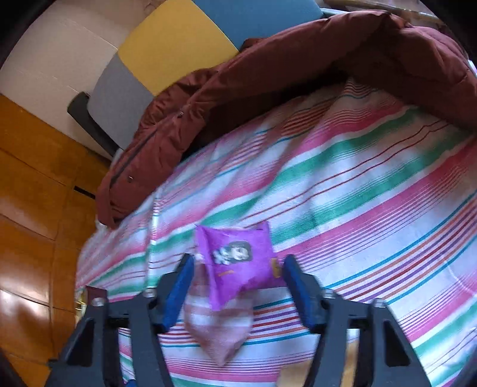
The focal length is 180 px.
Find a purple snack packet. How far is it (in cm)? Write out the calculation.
Location: (241, 261)
Edges: (206, 268), (275, 253)
Apparent span = sqrt((275 - 206)^2 + (268 - 253)^2) = 71 px
Real span ≈ 4.4 cm
Depth = focal length * real span / apparent span = 180 * 4.4 / 71 = 11.2 cm
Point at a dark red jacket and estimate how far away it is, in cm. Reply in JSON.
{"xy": [209, 93], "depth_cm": 18.0}
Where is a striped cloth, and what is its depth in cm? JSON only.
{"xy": [363, 184], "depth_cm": 11.8}
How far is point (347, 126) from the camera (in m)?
0.13
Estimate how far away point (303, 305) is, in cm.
7.3
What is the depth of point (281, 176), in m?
0.15
